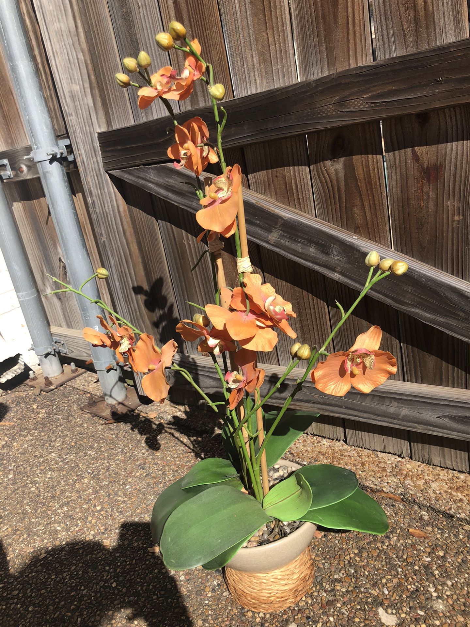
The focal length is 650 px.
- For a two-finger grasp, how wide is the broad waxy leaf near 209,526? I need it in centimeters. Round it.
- Something like 8 cm.
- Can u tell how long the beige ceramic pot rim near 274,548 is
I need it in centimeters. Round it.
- That's around 16 cm.
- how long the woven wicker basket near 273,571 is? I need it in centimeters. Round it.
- Roughly 15 cm.
